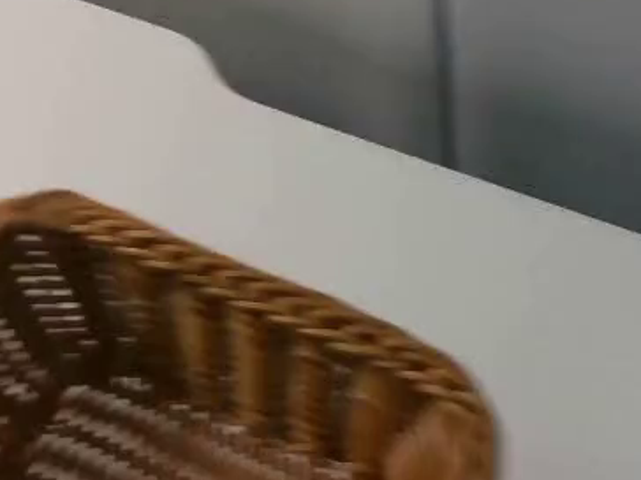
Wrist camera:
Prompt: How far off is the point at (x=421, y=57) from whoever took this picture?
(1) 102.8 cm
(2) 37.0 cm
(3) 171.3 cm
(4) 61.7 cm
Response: 4

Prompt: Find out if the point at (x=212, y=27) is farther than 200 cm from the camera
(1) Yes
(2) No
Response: 2

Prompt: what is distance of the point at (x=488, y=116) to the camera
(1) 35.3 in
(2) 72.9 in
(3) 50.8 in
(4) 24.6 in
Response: 4

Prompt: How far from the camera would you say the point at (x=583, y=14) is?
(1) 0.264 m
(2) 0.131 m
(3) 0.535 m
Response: 3

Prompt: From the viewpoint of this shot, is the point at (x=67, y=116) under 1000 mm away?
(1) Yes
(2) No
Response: 1

